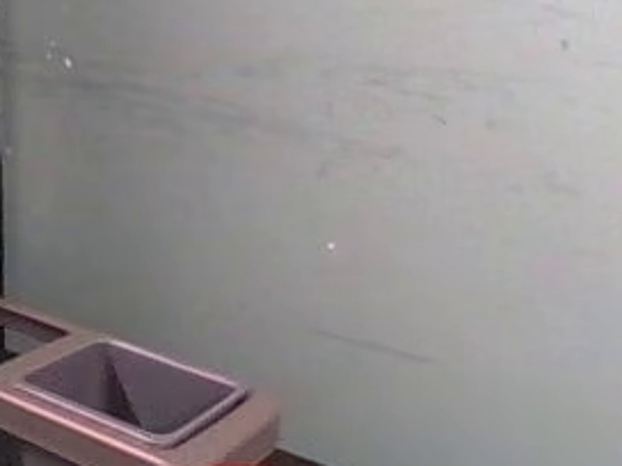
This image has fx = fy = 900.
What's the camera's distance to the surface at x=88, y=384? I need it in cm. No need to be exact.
32 centimetres
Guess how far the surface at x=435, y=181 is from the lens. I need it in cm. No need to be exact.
82 centimetres
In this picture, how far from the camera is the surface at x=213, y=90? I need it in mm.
884 millimetres
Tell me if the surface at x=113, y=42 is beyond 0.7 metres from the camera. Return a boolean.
true
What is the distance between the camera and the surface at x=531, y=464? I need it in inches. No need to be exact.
33 inches
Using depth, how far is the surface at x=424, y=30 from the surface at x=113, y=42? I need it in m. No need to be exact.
0.33 metres
